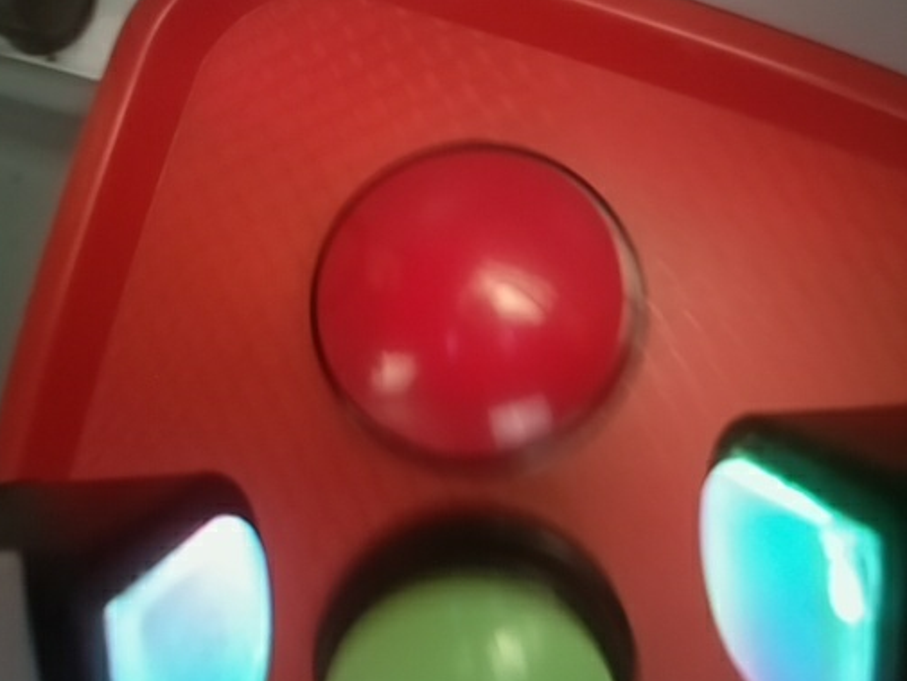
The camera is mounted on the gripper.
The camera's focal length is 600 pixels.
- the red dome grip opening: 7.7 cm
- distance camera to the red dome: 13.8 cm
